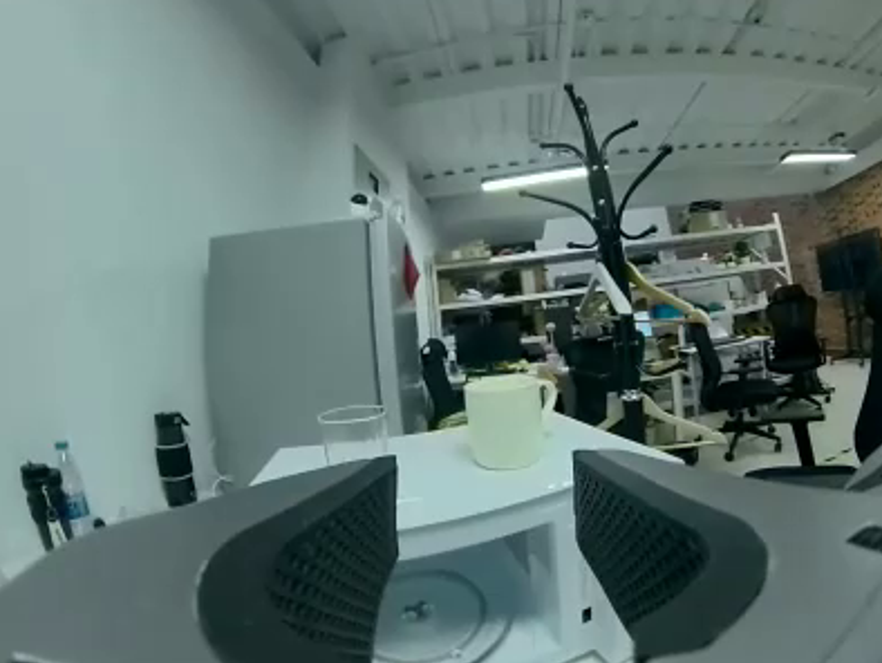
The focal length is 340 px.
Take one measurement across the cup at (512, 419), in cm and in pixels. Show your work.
Actual span ≈ 8.9 cm
Edge pixels: (466, 419), (547, 419)
Span in pixels = 547 - 466 = 81 px
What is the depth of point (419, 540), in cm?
24.0
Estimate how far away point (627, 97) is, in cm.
256.3
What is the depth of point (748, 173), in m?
3.726
